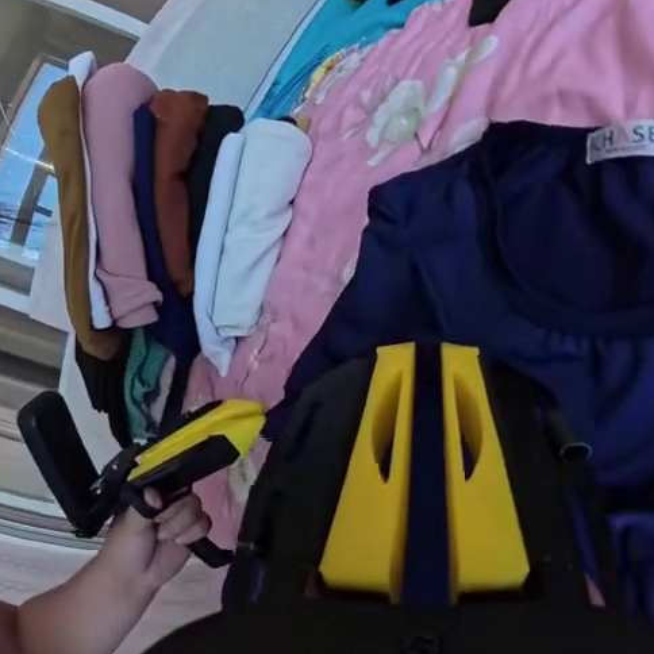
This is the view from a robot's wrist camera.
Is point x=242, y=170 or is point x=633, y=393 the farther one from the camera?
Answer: point x=242, y=170
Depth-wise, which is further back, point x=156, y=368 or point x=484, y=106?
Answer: point x=156, y=368
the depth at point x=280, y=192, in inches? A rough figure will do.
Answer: 19
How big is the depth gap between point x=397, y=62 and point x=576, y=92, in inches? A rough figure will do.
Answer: 8
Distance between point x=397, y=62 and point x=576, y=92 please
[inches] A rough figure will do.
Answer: 11
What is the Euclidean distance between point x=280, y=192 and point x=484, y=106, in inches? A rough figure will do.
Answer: 12
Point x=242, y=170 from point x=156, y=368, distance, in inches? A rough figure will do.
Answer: 16
